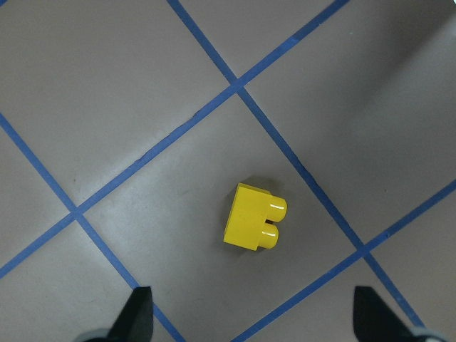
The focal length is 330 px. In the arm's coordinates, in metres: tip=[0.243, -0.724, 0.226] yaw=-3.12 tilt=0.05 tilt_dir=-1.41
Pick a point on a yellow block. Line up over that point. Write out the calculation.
Yellow block: at (247, 231)
Going straight down, the gripper lands at: (244, 214)
Error right in the picture ≈ 0.004 m
Error up in the picture ≈ -0.018 m
Picture right, in the arm's axes = (cos(yaw), sin(yaw)) = (cos(-3.12), sin(-3.12)) = (-1.000, -0.022)
Picture up, in the arm's axes = (-sin(yaw), cos(yaw)) = (0.022, -1.000)
Move = error right × picture right + error up × picture up = 0.004 × (-1.000, -0.022) + (-0.018) × (0.022, -1.000) = (-0.004, 0.018) m
New position = tip + move = (0.243, -0.724) + (-0.004, 0.018) = (0.239, -0.706) m
Length of the move = √((-0.004)² + 0.018²) = 0.018 m
Lined up to begin with (within 0.02 m)? 0.018 < 0.02, so yes
